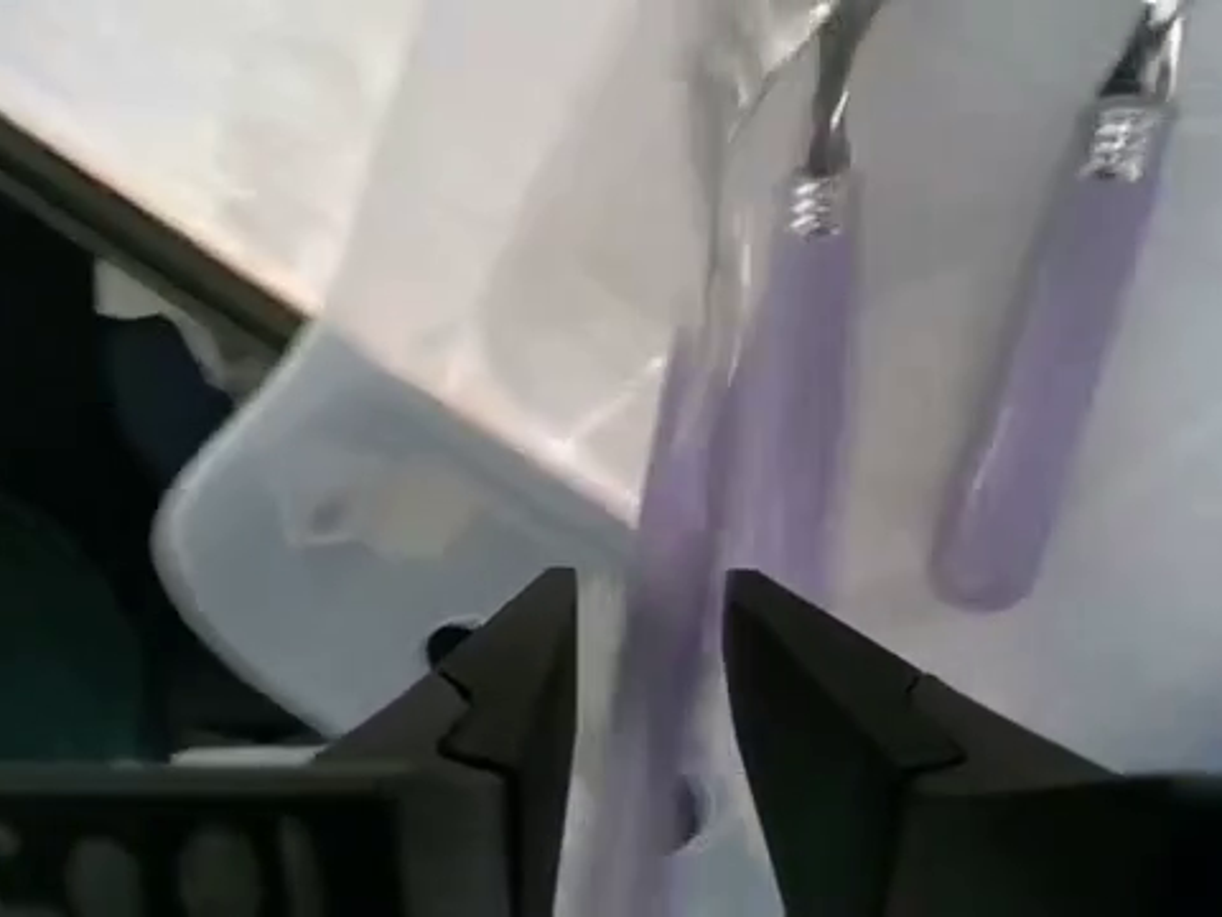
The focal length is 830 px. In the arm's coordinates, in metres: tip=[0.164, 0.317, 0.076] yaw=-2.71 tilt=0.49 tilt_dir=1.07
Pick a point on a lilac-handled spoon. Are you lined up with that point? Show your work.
Lilac-handled spoon: at (1009, 492)
Spot straight below the gripper: (763, 379)
Error right in the image ~ 0.048 m
Error up in the image ~ -0.015 m
Image right, in the arm's axes = (cos(yaw), sin(yaw)) = (cos(-2.71), sin(-2.71)) = (-0.908, -0.418)
Image up, in the arm's axes = (-sin(yaw), cos(yaw)) = (0.418, -0.908)
Move = error right * image right + error up * image up = 0.048 * (-0.908, -0.418) + (-0.015) * (0.418, -0.908) = (-0.050, -0.006) m
Goal = tip + move = (0.164, 0.317) + (-0.050, -0.006) = (0.114, 0.311) m
Distance to move = sqrt((-0.050)**2 + (-0.006)**2) = 0.050 m
Lined up (within 0.02 m)? 0.050 >= 0.02, so no
